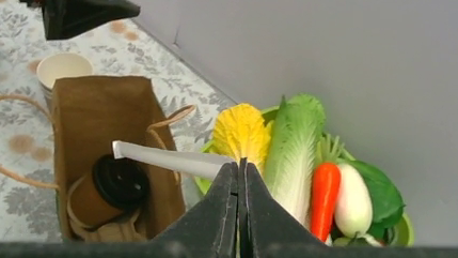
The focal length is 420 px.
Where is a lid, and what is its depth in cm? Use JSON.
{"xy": [121, 182], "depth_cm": 58.3}
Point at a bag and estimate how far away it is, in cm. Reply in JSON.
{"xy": [97, 110], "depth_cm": 54.5}
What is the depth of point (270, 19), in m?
0.76
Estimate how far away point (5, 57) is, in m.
0.81
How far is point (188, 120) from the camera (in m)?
0.84
